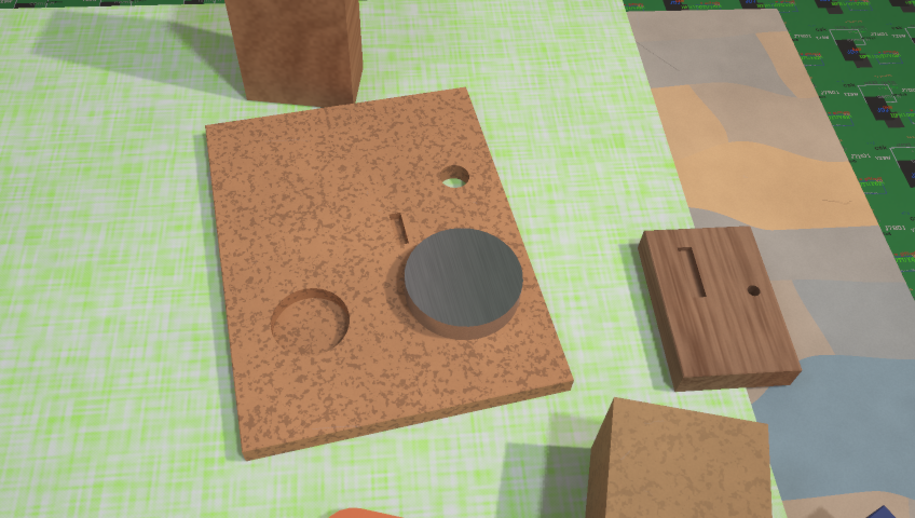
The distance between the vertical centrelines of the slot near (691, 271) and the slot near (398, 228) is 13.9 cm.
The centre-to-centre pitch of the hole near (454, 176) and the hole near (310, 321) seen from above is 10.7 cm.
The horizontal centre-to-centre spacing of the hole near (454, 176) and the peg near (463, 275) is 6.8 cm.
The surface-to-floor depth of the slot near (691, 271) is 0.3 cm.
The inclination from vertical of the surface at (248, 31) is 0 degrees.
